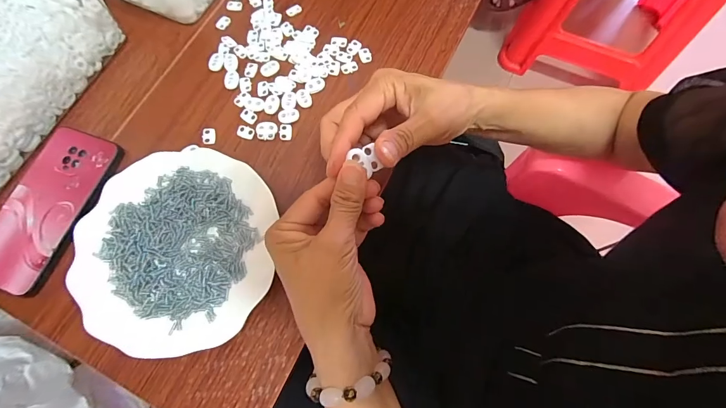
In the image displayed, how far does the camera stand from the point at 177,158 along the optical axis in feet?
1.153

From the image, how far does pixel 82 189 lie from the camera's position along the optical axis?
355mm

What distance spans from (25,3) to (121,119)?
19.7 cm

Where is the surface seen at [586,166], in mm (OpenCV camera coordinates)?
(244, -40, 386)

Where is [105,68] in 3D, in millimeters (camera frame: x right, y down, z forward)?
(-300, -158, 412)

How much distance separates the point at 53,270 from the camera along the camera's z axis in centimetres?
33.5

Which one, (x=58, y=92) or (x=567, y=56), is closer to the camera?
(x=58, y=92)

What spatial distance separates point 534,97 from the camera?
322mm

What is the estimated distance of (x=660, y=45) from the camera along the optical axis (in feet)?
2.619

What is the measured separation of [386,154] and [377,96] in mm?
48

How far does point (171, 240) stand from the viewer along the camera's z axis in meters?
0.334

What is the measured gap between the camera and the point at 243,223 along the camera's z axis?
1.107ft

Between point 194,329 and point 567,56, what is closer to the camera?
point 194,329

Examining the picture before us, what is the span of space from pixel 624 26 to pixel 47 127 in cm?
142.1

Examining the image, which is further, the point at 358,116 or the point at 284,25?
the point at 284,25

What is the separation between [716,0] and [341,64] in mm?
797

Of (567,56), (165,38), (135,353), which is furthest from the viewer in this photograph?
(567,56)

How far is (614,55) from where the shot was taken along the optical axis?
850mm

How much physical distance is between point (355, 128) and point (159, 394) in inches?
11.17

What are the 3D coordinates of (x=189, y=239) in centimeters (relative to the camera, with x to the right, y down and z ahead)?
(-16.6, 3.4, 33.7)

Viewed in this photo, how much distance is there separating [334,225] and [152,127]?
0.293 metres

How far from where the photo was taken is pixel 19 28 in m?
0.405

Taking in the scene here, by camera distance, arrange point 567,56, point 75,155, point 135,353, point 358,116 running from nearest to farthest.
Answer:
point 358,116 < point 135,353 < point 75,155 < point 567,56
